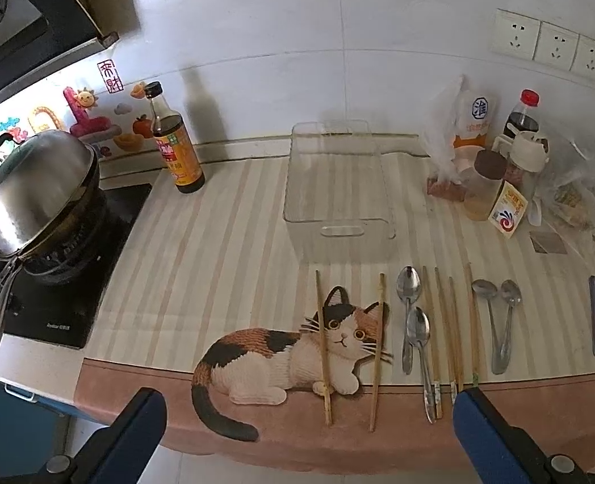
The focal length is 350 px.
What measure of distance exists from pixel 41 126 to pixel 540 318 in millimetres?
1152

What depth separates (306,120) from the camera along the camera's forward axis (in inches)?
26.76

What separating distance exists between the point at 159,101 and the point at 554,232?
2.518 feet

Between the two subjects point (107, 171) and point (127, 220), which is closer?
point (127, 220)

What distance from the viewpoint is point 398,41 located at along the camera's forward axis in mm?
519

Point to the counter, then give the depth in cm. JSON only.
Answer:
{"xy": [203, 255], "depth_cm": 59.2}

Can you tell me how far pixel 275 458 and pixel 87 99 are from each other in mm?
805

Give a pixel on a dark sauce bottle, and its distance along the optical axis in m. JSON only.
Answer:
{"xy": [175, 147], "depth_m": 0.616}

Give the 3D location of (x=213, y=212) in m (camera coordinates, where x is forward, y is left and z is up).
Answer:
(0.659, 0.162, 0.060)

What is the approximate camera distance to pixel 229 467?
1016mm

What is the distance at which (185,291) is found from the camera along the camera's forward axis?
54.8 centimetres

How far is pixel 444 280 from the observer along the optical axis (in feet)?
1.649

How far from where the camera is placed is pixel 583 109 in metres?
0.512

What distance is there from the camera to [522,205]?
1.601 ft

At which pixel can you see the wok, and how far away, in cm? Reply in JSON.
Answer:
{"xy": [38, 192], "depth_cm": 48.3}

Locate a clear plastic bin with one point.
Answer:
[336, 187]

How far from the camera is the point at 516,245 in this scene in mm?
528

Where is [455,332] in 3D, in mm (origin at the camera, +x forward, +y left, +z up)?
(443, -223, -123)

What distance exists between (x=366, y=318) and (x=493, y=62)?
518 mm

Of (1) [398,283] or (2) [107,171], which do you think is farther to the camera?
(2) [107,171]

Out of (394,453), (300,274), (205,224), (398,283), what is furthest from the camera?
(205,224)
